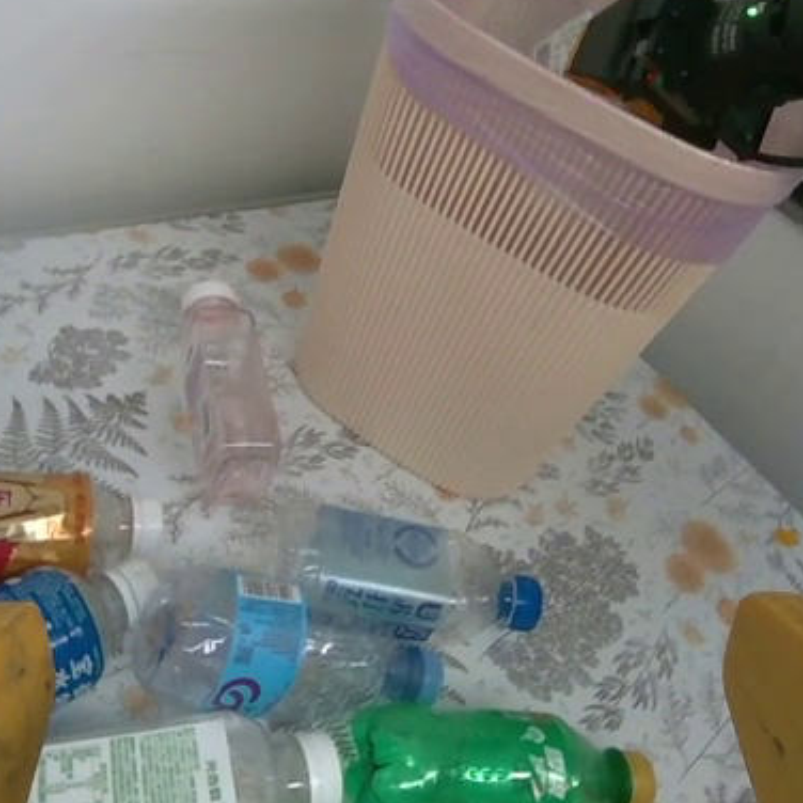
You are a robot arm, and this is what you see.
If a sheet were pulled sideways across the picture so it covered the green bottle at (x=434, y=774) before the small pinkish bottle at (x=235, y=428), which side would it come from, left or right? right
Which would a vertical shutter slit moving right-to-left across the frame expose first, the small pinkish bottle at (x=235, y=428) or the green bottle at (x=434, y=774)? the green bottle
